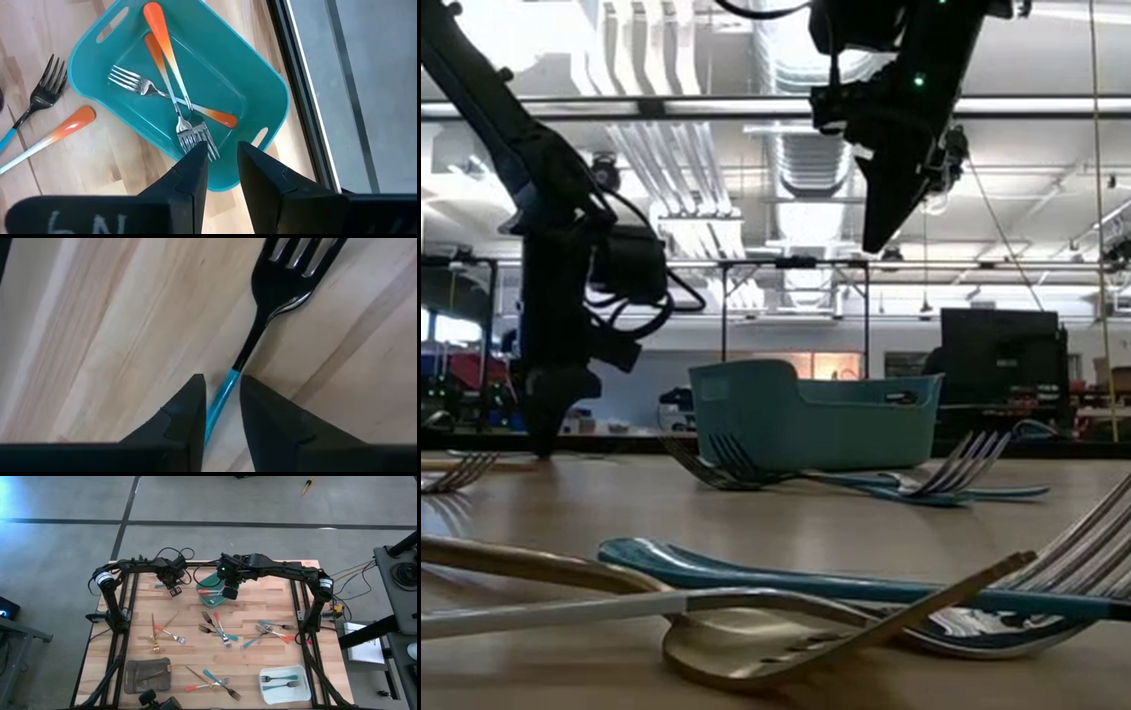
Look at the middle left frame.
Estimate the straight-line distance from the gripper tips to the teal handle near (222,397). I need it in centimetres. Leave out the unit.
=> 0.5
